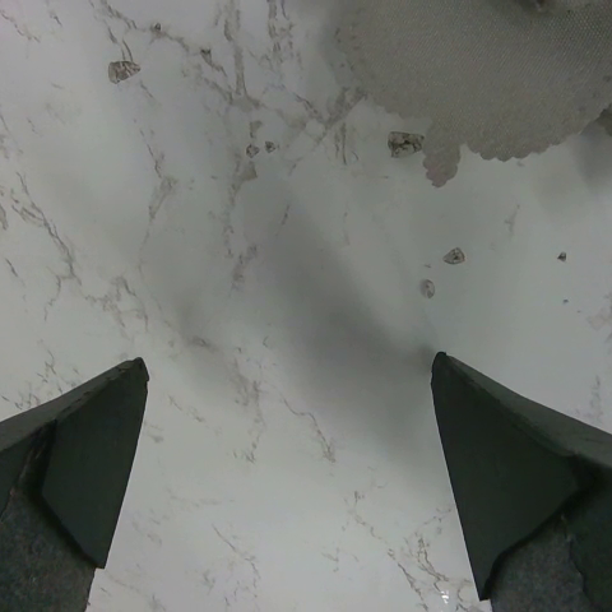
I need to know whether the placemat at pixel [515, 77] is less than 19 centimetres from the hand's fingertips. yes
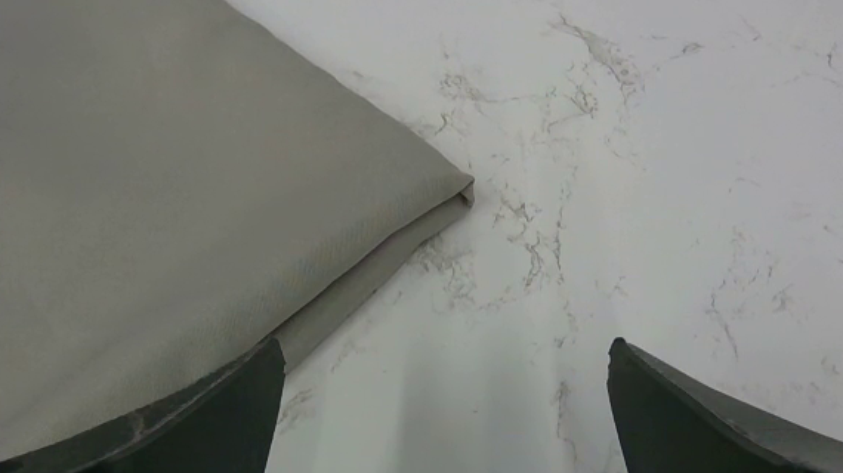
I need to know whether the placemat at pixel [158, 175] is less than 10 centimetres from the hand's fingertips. no
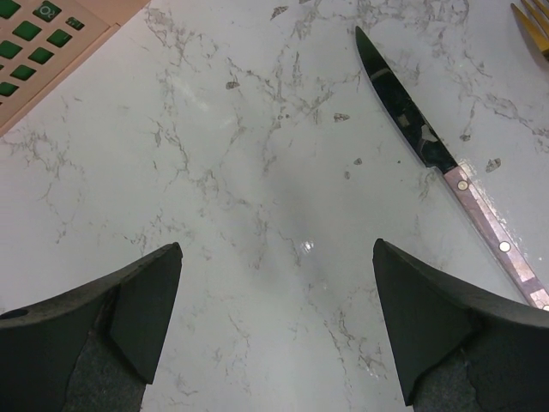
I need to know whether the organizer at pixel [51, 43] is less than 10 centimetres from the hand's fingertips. no
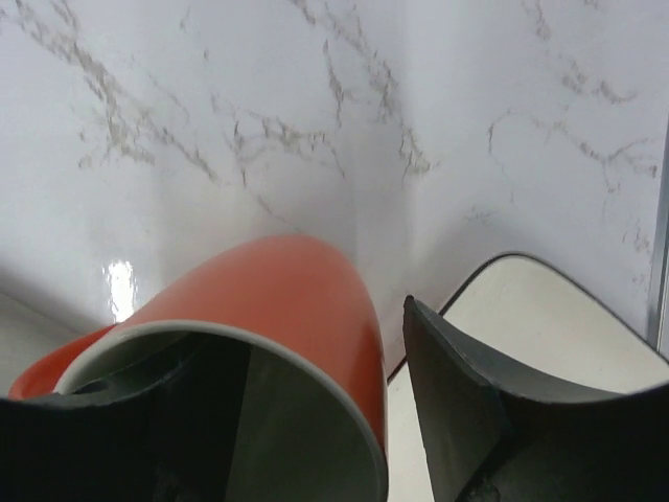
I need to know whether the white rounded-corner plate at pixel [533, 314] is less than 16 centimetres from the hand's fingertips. yes
